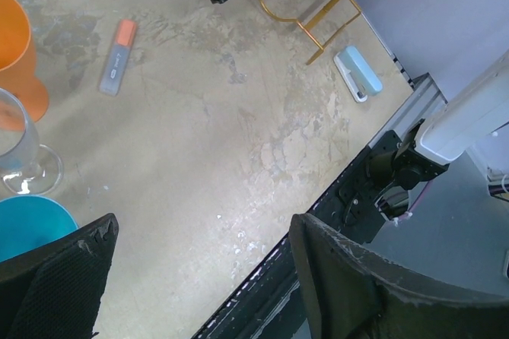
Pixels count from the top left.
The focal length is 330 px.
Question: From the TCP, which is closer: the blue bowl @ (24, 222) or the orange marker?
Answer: the blue bowl

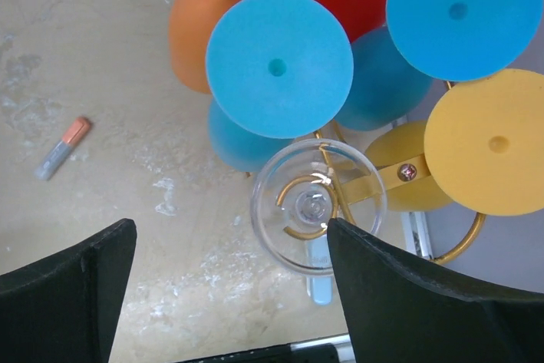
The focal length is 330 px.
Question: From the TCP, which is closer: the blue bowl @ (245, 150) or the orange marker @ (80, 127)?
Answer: the blue bowl

